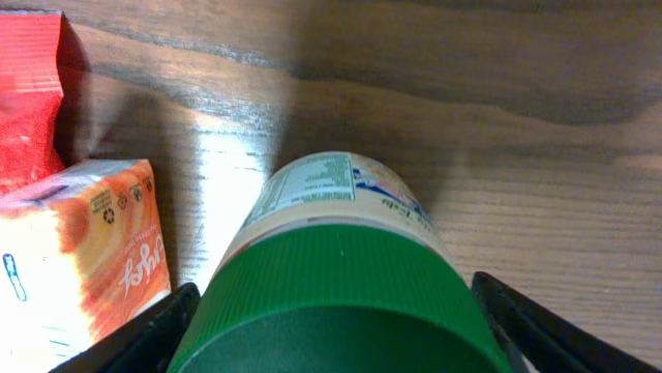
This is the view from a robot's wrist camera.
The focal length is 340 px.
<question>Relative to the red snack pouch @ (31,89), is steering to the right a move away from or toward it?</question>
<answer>Away from.</answer>
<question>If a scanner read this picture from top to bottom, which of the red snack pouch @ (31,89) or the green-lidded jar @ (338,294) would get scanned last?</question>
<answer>The green-lidded jar.</answer>
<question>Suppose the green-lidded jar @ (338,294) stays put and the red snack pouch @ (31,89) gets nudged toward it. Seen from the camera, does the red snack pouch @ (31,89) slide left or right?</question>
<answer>Right.</answer>
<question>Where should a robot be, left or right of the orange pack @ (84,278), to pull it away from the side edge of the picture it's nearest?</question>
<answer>Right.</answer>
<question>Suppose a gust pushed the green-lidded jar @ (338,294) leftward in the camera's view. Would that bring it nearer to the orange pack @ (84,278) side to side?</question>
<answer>Yes.</answer>
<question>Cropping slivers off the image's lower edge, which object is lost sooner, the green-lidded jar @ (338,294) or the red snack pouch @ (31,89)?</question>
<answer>The green-lidded jar.</answer>
